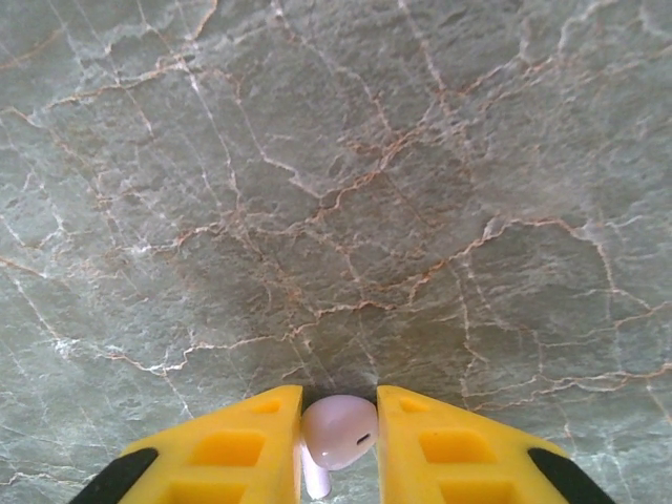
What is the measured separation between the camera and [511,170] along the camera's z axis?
0.067 m

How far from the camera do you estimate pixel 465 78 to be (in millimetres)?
63

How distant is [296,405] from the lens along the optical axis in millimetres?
78

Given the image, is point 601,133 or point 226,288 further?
point 226,288

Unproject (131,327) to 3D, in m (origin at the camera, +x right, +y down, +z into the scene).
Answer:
(-0.048, 0.018, 0.095)

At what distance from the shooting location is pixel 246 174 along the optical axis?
7.5cm

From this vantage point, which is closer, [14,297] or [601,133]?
[601,133]

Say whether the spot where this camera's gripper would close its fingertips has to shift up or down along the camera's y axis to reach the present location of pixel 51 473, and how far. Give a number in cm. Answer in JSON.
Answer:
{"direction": "down", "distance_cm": 3.4}

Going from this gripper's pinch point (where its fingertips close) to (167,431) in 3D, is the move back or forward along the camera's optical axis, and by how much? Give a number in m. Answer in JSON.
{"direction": "back", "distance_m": 0.025}

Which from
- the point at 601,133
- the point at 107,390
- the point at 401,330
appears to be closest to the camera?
the point at 601,133

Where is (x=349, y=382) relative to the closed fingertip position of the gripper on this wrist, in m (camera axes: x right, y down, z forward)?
(0.002, -0.006, -0.003)

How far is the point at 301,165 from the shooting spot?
7.2 centimetres

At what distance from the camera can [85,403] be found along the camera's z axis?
10.9cm

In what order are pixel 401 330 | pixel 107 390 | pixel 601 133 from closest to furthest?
1. pixel 601 133
2. pixel 401 330
3. pixel 107 390

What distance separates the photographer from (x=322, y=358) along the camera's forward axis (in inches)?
3.51

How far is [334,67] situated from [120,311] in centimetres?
7.2

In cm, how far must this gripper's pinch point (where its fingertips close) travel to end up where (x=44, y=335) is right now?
7.5

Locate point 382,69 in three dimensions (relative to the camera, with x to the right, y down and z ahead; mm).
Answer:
(7, -28, 64)

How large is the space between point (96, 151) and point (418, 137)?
6.1 cm

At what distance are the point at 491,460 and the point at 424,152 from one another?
1.96 inches

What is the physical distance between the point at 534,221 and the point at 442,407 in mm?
38

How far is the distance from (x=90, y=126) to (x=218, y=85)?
2.7 centimetres

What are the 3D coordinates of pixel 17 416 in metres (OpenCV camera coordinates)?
(-0.092, 0.048, 0.116)

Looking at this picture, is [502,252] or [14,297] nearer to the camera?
[502,252]

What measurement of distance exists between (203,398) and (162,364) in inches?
0.51

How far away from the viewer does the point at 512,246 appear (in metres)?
0.072

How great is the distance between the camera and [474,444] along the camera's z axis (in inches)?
2.71
